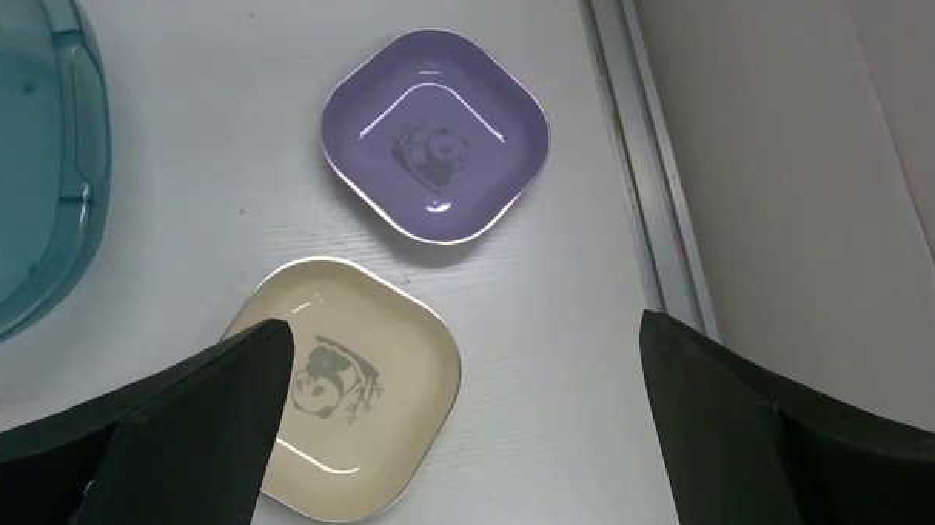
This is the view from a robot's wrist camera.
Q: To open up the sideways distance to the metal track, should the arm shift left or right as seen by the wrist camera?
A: left
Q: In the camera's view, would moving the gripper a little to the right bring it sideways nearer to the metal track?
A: yes
